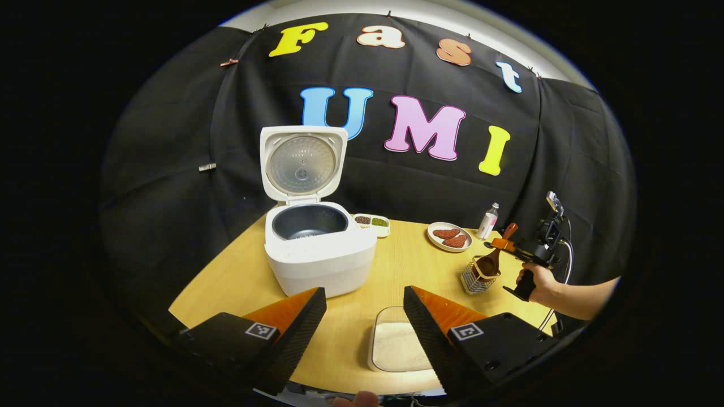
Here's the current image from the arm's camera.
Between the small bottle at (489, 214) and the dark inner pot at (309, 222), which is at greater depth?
It would be the small bottle.

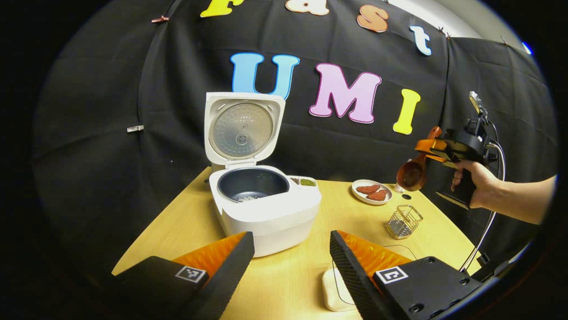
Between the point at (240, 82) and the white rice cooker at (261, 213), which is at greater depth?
It would be the point at (240, 82).

